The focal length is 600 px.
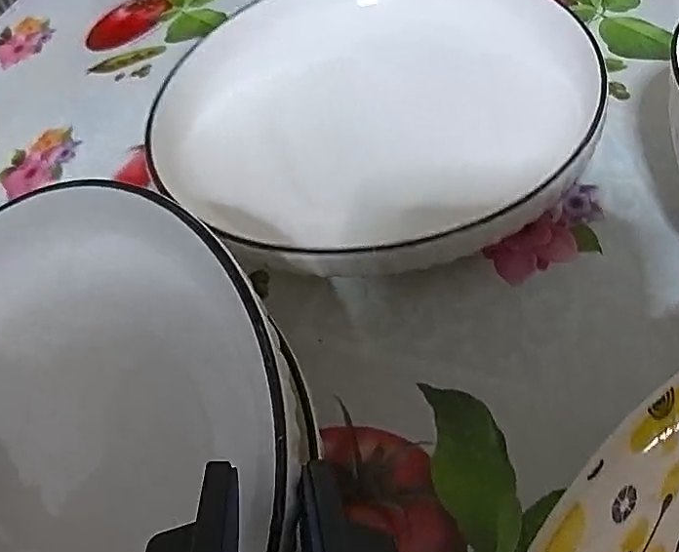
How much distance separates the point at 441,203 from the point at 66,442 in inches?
5.75

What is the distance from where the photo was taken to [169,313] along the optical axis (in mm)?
153

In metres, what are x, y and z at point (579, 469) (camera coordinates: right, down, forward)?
(0.066, 0.051, 0.148)

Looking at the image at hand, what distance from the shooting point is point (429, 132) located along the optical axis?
0.231m

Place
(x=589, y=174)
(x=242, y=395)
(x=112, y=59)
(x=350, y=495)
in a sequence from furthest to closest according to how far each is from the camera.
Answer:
(x=112, y=59) → (x=589, y=174) → (x=350, y=495) → (x=242, y=395)

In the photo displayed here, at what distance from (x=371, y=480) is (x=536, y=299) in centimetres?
7.4

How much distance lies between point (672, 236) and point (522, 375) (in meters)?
0.075

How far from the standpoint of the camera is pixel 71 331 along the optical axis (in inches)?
6.58

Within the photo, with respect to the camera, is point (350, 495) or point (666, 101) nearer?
point (350, 495)

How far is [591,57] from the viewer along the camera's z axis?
195mm

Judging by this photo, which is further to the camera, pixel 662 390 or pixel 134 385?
pixel 134 385

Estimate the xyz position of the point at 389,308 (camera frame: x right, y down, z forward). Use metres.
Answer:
(0.016, 0.010, 0.190)

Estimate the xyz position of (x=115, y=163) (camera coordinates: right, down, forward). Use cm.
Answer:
(-10.6, -5.6, 27.2)

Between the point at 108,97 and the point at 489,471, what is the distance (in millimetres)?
278

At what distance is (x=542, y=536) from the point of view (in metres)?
0.097

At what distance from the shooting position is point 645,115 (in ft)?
0.700

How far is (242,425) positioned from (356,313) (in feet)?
0.222

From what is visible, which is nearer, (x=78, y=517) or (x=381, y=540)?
(x=381, y=540)

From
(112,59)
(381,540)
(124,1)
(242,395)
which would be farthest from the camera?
(124,1)

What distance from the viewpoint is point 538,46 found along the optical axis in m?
0.222

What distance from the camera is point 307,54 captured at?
10.74 inches

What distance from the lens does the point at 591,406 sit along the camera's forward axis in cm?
15.7

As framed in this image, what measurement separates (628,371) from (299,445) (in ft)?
0.337
